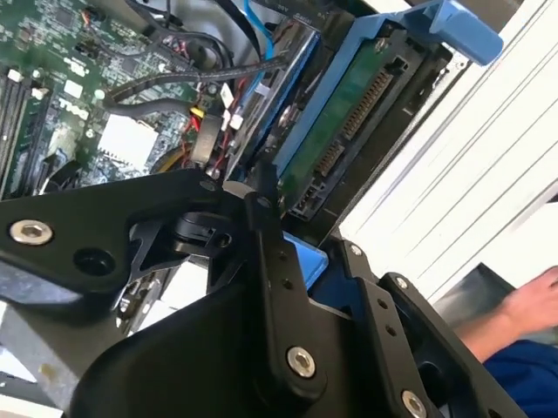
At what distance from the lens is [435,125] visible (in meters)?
0.356

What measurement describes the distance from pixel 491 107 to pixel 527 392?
2.045ft

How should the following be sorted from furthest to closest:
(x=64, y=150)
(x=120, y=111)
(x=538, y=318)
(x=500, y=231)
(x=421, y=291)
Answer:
(x=538, y=318) → (x=421, y=291) → (x=500, y=231) → (x=64, y=150) → (x=120, y=111)

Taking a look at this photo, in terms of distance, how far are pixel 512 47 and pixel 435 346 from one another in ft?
1.112

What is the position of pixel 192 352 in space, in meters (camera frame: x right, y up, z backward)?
(-0.016, -0.027, -0.065)

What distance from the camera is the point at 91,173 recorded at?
1.162 feet

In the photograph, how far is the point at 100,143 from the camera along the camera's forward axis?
33.5 cm

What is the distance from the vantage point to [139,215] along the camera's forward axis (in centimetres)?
8.7

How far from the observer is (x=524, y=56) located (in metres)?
0.322

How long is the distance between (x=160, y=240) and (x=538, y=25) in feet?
1.250

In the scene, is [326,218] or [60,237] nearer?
[60,237]

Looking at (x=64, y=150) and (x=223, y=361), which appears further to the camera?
(x=64, y=150)

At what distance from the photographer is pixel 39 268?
0.062 metres

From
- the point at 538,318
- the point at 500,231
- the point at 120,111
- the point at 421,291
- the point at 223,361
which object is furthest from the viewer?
the point at 538,318

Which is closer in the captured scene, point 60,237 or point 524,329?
point 60,237

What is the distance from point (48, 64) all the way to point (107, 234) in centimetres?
31.3

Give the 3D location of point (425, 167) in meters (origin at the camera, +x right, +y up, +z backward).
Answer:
(0.162, 0.044, -0.379)

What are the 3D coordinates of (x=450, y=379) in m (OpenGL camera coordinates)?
(0.045, -0.045, -0.090)

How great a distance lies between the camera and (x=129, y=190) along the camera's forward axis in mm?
92

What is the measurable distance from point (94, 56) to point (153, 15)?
0.064 meters

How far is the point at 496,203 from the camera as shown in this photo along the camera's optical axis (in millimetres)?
401

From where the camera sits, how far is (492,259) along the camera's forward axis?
1.872 ft

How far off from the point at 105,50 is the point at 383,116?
279mm
